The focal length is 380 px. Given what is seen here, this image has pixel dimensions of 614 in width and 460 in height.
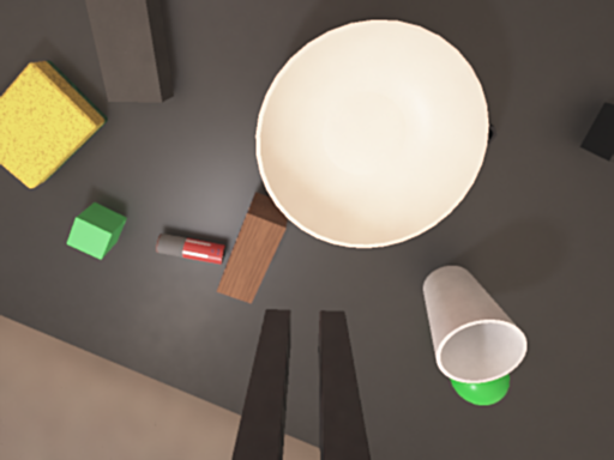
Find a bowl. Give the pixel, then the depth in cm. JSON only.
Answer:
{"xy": [372, 133], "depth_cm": 35.8}

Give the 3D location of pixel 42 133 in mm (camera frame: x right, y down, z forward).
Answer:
(-236, -86, 343)

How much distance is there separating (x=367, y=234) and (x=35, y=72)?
31.8 cm

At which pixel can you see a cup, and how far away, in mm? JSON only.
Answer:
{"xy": [474, 343], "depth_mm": 406}

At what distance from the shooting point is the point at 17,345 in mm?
541

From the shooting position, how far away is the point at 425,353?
49.9 centimetres

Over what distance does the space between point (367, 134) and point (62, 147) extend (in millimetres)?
279

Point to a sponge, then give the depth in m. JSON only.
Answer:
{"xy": [43, 122], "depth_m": 0.338}

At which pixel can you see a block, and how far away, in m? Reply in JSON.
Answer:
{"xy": [253, 248], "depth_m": 0.368}

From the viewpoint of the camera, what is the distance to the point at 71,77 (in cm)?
34.5

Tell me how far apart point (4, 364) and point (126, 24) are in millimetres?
483

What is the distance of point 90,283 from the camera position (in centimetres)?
45.6

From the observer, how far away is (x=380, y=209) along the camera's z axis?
37.9cm

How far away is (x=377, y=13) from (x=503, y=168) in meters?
0.188

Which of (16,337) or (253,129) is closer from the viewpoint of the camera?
(253,129)

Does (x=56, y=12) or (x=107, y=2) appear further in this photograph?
(x=56, y=12)

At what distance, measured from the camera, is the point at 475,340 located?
1.335 ft

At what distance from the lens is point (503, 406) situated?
0.544 meters

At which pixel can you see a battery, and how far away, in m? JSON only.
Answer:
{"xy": [191, 248], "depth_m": 0.407}

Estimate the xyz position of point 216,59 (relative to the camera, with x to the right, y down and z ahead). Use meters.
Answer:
(-0.079, -0.149, 0.335)

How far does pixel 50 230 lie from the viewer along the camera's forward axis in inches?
16.62
